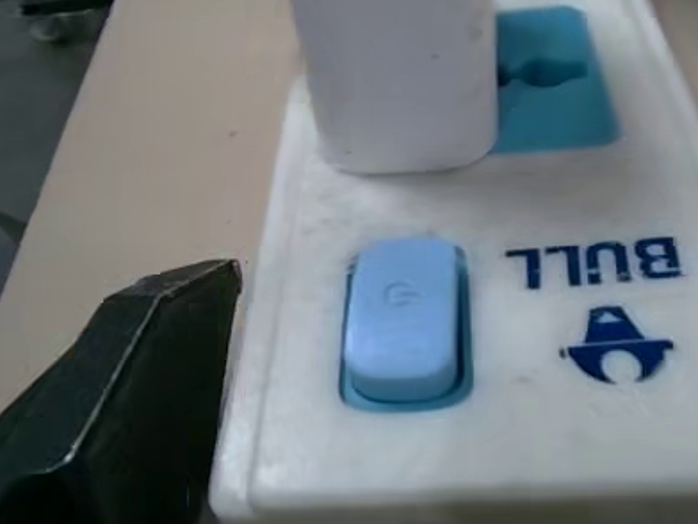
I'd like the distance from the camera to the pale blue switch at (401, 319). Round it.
approx. 7 centimeters
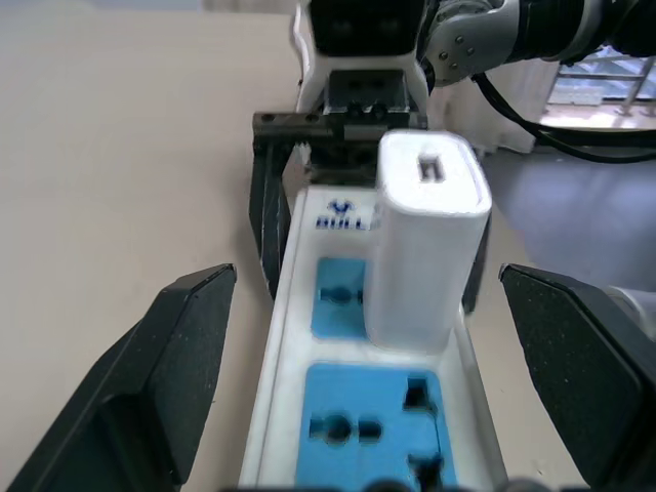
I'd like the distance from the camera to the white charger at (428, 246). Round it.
approx. 9 centimeters
